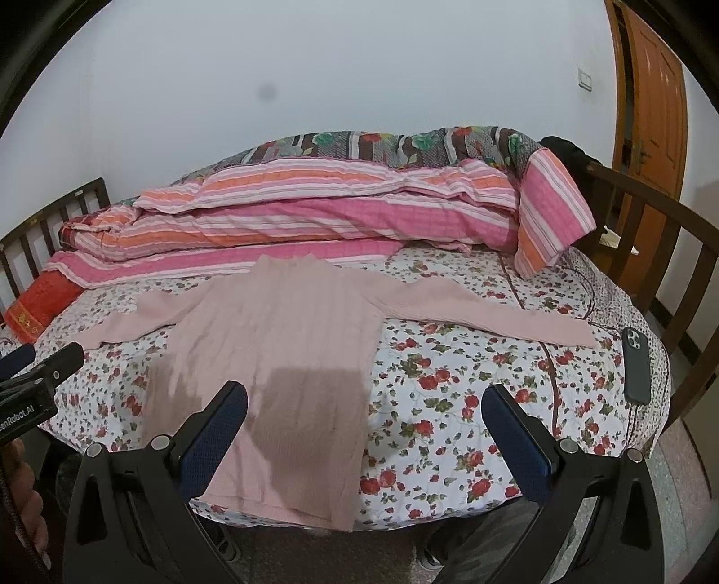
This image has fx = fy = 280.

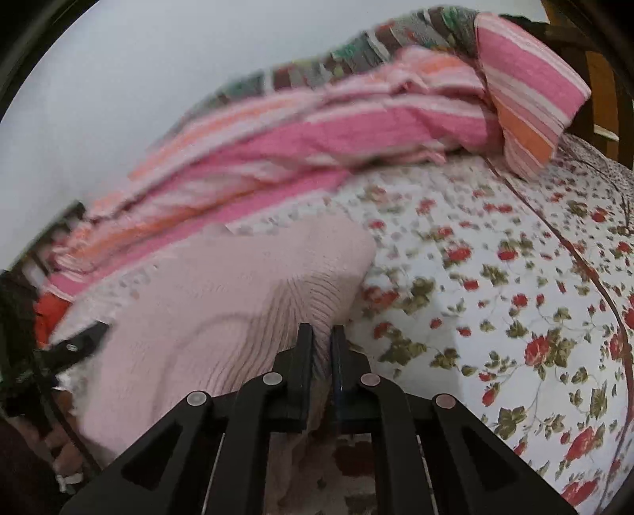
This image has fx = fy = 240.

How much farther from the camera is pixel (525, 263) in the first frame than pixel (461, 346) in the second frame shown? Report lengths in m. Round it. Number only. 0.42
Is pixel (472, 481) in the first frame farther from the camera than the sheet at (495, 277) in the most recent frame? Yep.
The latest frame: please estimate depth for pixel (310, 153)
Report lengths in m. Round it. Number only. 0.37
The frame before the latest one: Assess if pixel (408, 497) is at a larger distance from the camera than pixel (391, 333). Nope.
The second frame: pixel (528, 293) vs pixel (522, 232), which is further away pixel (522, 232)
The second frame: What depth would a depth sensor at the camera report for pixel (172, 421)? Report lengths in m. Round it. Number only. 0.05
